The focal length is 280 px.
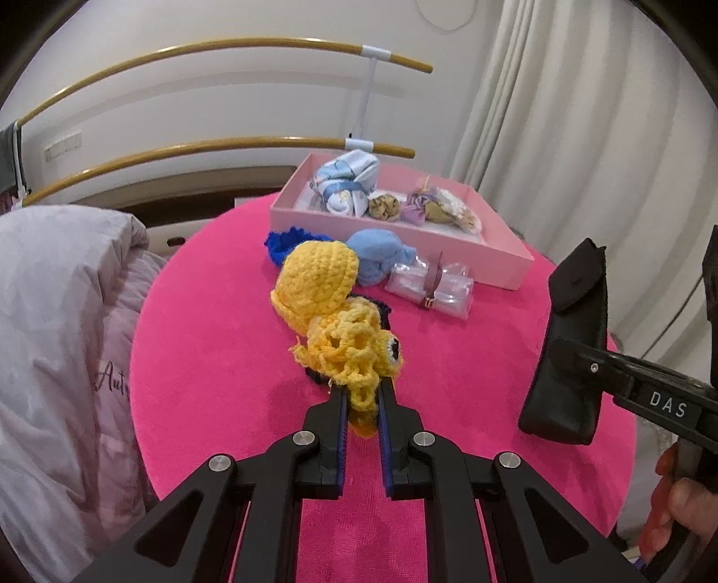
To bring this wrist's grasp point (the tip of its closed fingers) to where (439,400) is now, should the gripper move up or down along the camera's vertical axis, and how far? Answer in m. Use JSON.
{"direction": "down", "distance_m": 0.029}

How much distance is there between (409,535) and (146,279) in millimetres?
639

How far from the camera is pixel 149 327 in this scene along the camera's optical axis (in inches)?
7.38

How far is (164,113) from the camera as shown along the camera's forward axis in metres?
0.836

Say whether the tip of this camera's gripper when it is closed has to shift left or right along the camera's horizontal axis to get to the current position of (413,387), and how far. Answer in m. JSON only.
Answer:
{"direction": "right", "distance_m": 0.039}

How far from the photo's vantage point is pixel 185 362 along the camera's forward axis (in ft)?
0.574

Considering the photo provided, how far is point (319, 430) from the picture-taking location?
0.085 metres

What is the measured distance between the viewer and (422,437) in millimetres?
78

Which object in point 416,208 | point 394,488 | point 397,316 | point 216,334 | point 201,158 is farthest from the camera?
point 201,158

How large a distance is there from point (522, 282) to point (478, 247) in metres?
0.109

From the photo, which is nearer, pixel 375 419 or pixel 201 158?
pixel 375 419

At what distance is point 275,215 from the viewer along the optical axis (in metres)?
0.261

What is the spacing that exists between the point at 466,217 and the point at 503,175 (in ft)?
3.733

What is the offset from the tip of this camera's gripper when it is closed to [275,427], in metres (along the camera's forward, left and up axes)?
(0.028, 0.053, -0.037)

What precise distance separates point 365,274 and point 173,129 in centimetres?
142.8

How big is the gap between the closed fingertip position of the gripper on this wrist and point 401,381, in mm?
75

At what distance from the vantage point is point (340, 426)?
0.285ft

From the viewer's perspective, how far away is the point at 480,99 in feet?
3.647

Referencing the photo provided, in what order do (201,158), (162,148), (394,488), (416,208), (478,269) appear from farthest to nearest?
(201,158), (162,148), (416,208), (478,269), (394,488)

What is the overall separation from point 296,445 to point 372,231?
0.701 feet

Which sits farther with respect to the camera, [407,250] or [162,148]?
[162,148]

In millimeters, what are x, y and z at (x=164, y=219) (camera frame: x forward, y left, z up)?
(986, 890, 423)

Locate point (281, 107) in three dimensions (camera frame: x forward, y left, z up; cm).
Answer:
(106.2, 39.1, 100.7)

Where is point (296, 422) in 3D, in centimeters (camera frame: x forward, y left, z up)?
(16.4, 4.0, -6.9)

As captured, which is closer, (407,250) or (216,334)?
(216,334)

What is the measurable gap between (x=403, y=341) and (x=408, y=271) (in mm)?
70

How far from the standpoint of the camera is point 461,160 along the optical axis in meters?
1.425
